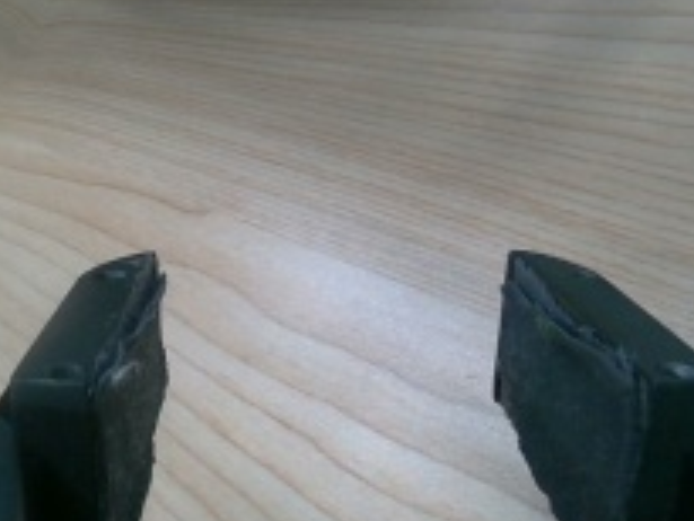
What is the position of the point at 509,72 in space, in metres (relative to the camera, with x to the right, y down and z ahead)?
(0.038, -0.044, 0.179)

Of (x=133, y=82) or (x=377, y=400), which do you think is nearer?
(x=377, y=400)

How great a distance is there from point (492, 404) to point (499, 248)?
0.111ft

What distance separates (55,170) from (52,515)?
0.604 feet

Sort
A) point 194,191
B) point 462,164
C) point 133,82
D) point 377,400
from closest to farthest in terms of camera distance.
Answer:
point 377,400, point 462,164, point 194,191, point 133,82

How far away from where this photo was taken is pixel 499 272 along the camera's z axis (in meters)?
0.155

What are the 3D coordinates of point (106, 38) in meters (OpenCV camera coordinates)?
(-0.087, -0.080, 0.259)

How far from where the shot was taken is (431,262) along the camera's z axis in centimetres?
16.2

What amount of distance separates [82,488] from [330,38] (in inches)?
6.55

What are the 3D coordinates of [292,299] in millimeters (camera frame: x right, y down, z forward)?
(-13, 9, 171)

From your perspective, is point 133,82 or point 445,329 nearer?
point 445,329

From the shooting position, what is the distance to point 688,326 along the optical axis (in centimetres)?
13.5

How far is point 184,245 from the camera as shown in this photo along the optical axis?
0.635ft

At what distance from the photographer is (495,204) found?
0.535ft

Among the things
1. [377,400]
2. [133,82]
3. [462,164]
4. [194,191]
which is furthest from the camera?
[133,82]

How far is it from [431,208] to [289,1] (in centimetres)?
9.7

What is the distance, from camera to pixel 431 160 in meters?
0.176

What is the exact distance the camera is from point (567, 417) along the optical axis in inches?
3.37

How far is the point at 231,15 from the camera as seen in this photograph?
9.29 inches

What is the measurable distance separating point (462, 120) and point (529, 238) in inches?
1.48

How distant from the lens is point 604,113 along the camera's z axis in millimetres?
164

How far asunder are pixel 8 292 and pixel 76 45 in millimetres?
105
